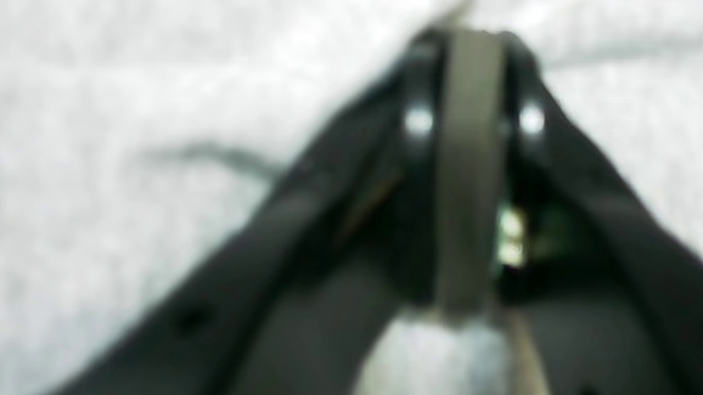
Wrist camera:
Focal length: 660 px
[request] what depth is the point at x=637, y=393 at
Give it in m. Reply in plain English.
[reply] The point at x=637, y=393 has a depth from the camera of 0.066 metres.
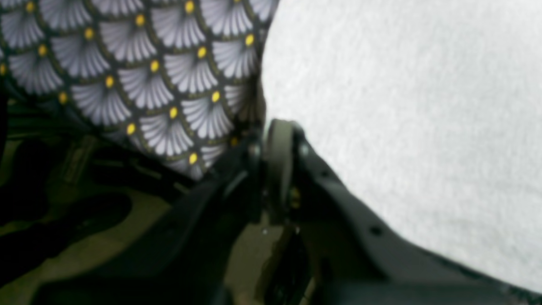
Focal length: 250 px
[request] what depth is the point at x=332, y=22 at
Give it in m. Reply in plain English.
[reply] The point at x=332, y=22 has a depth from the camera of 0.146 metres.
